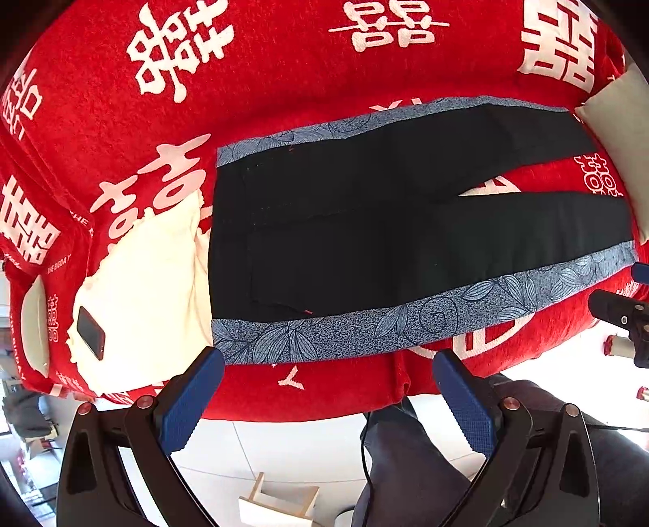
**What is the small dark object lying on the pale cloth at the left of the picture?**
It is a smartphone.

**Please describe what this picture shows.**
A pair of black trousers is laid out on a grey patterned cloth over a red cover with white characters, beside a cream-coloured cloth, with gripper jaws visible at the lower edge.

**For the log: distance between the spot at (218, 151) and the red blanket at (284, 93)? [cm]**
16.8 cm.

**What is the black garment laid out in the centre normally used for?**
Covering the legs as clothing.

